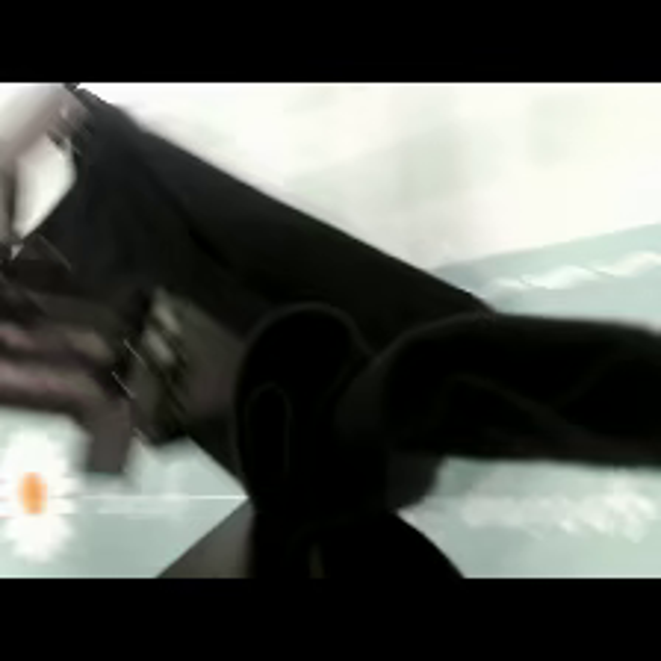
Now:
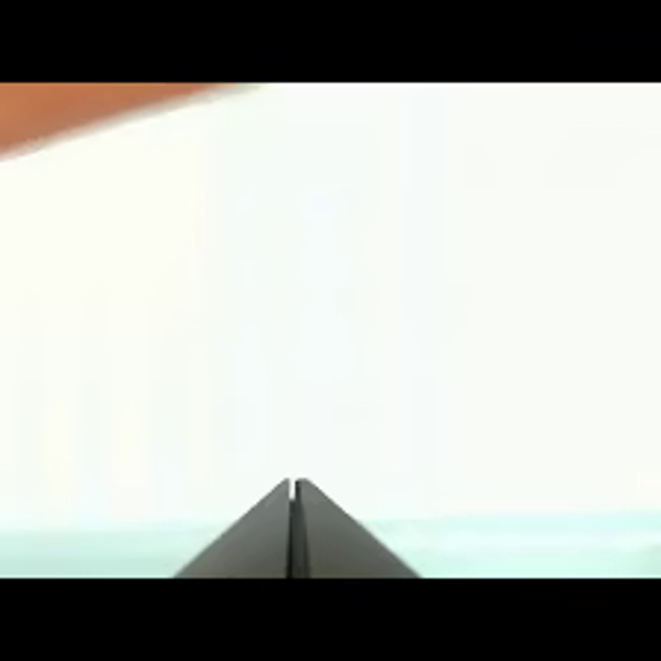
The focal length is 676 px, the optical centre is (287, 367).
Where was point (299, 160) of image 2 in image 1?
out of view
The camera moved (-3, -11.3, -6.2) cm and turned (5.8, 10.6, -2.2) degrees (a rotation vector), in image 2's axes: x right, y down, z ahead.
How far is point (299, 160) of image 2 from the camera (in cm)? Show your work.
Same point in image 1: out of view, so can't triangulate
Depth: about 52.9 cm
